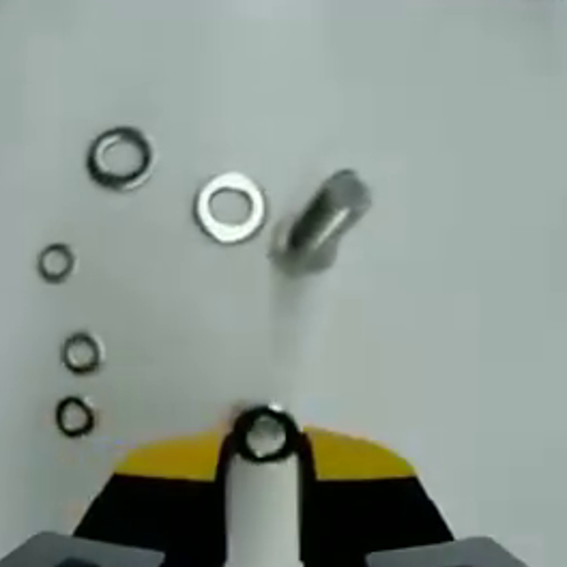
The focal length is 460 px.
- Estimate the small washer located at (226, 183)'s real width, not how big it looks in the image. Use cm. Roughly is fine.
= 3
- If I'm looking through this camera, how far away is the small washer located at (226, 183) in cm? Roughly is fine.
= 23
